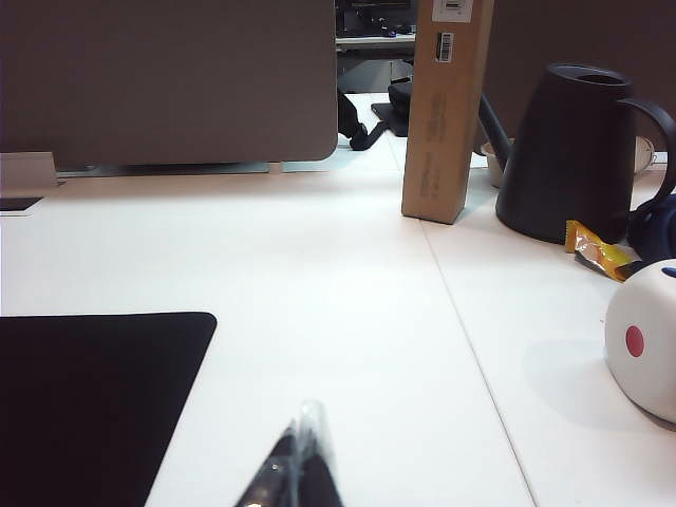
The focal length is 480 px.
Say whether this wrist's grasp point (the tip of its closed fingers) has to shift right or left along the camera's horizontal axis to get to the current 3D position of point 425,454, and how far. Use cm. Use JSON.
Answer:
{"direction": "right", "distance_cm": 5.6}

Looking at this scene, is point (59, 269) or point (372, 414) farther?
point (59, 269)

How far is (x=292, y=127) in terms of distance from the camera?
717 mm

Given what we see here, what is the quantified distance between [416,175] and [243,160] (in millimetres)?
298

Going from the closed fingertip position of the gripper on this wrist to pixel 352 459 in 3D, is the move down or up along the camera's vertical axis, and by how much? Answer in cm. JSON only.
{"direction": "down", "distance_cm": 8.4}

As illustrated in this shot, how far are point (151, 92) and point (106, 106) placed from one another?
2.77 inches

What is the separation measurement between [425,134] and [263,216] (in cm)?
22.2

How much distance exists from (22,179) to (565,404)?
2.469ft

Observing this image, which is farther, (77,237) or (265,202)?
(265,202)

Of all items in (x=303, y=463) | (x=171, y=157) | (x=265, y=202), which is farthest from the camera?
(x=171, y=157)

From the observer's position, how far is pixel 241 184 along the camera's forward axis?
71.9cm

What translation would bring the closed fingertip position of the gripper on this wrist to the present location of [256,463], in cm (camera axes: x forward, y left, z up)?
(18.5, 4.2, -8.6)

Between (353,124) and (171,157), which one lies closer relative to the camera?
(171,157)

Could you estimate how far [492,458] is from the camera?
0.280m

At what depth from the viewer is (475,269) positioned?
47.8 cm

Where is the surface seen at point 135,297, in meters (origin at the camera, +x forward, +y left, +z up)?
(0.444, 0.192, -0.042)

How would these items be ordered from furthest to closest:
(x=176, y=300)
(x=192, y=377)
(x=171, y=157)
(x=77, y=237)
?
1. (x=171, y=157)
2. (x=77, y=237)
3. (x=176, y=300)
4. (x=192, y=377)

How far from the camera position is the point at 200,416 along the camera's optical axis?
1.023 feet

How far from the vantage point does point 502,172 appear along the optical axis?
66.7 centimetres

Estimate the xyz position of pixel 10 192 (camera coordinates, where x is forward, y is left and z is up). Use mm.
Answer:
(699, 485, 86)

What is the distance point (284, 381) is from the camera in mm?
339

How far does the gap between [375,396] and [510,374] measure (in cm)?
10.0

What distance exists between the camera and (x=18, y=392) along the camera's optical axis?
0.329 m

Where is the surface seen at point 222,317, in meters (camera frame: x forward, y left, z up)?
(0.411, 0.104, -0.056)

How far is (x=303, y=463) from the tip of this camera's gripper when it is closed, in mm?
203

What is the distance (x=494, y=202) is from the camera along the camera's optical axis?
25.18 inches

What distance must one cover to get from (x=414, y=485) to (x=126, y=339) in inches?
9.73
